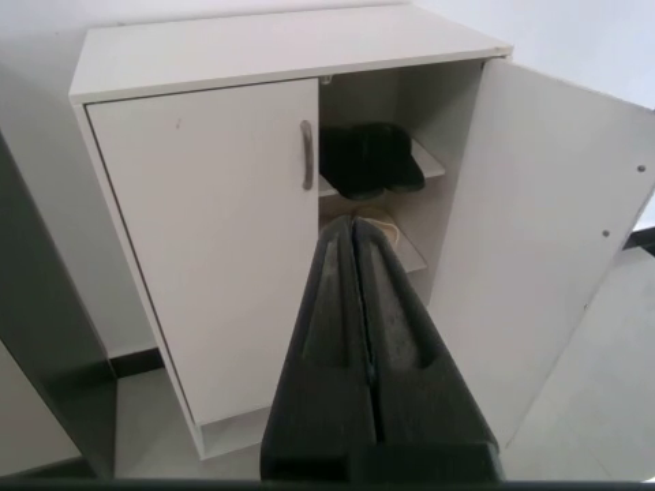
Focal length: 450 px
### Depth to pixel (6, 370), please.
It's about 59.4 cm away.

### Measure how far pixel (6, 370) and pixel (142, 333) are from each other.
Straight line: 38.3 cm.

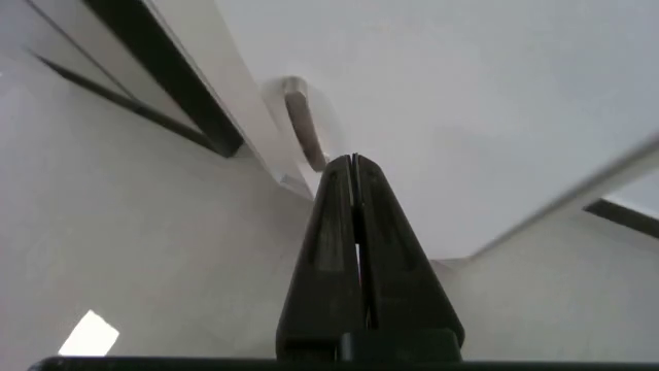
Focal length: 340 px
### Depth to pixel (554, 356), please.
It's about 70.9 cm away.

### Measure how far pixel (554, 356) and pixel (639, 355) are from each other.
Straight line: 15.7 cm.

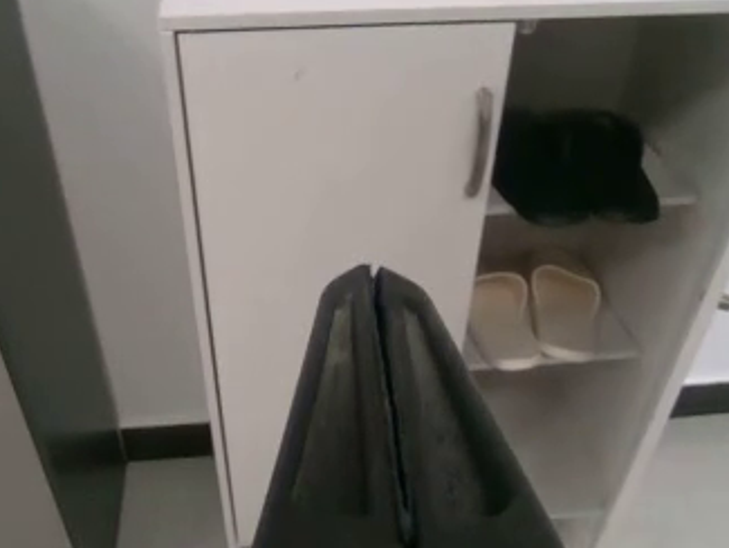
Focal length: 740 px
### Depth to pixel (57, 156), please.
It's about 82.4 cm away.

### Measure how far pixel (149, 394) and pixel (703, 506) are from each other.
Straight line: 83.3 cm.

